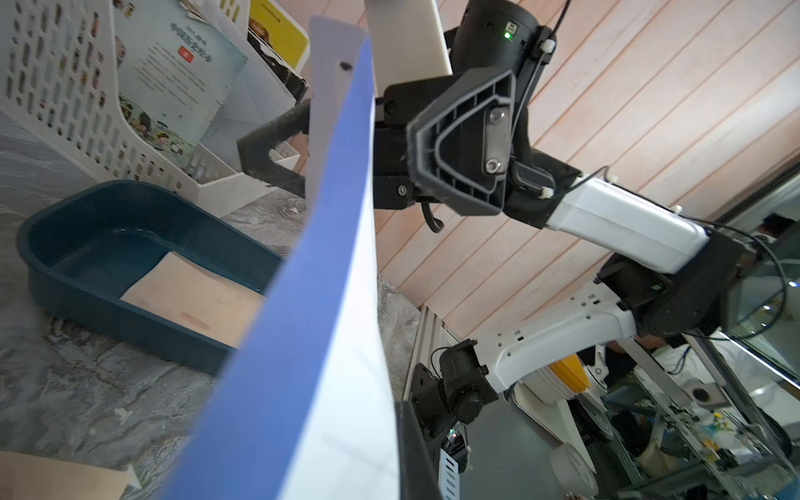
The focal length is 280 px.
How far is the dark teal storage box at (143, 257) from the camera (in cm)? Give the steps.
True span ~ 16.0 cm
Edge pixels: (102, 334), (177, 196)
Span in the image = sqrt((177 - 102)**2 + (334 - 196)**2) = 157 px
Distance = focal length * true span / span in the image = 280 * 16.0 / 157 = 28.5 cm
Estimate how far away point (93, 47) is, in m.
0.300
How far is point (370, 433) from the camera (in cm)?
7.3
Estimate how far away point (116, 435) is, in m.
0.229
